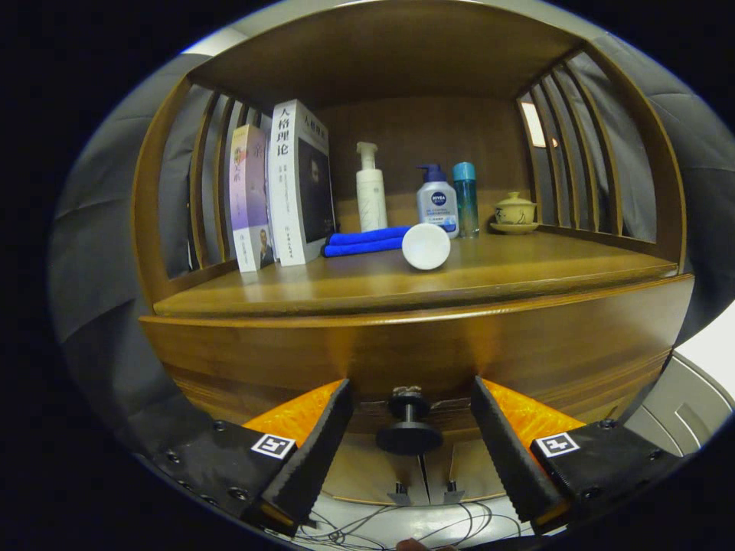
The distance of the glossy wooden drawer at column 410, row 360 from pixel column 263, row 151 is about 36.2 cm.
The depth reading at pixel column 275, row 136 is 26.9 cm.
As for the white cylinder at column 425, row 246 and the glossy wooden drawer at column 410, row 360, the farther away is the white cylinder.
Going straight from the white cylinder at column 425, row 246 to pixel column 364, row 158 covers 27.0 cm.
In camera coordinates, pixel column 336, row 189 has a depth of 46.8 cm.
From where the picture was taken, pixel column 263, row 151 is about 30.3 cm away.
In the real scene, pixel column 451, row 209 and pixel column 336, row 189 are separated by 23.4 cm, point to point.
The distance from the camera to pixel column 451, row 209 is 35.6 cm.
